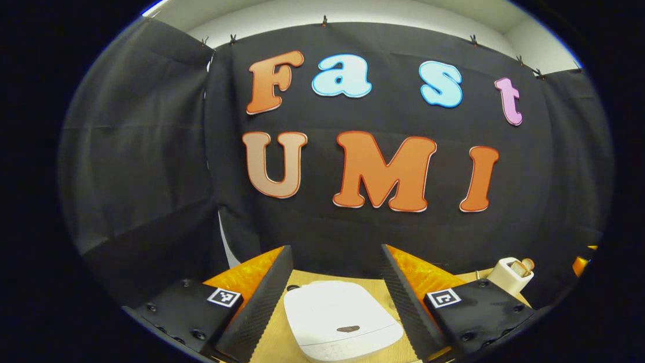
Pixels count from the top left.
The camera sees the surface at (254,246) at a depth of 100 centimeters.
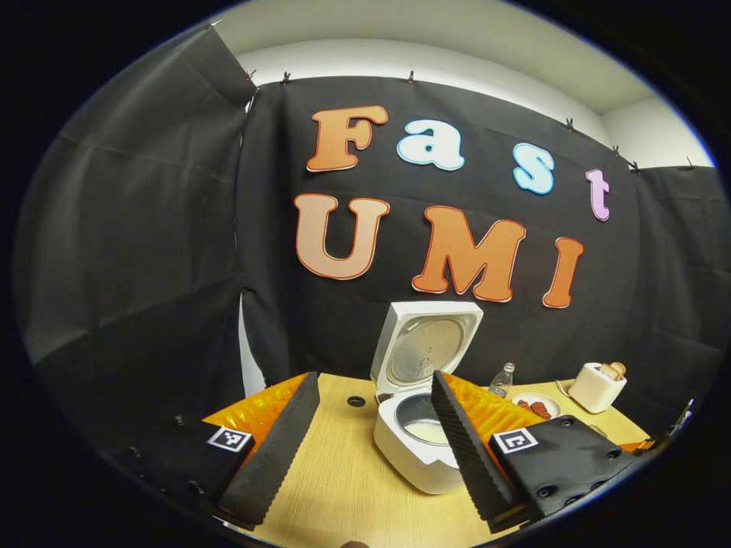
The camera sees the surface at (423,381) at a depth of 50 centimeters.
